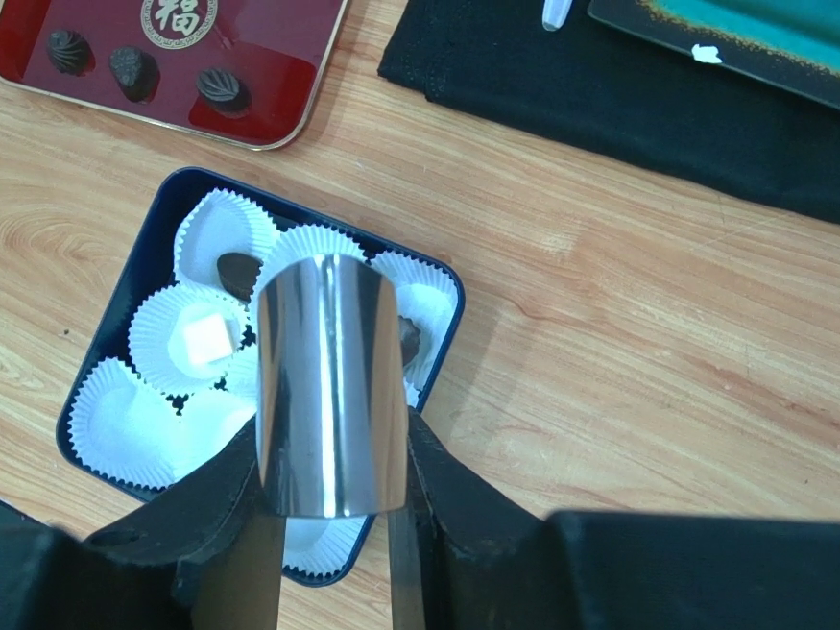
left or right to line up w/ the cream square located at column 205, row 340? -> left
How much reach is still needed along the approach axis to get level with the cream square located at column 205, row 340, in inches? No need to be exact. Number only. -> 6
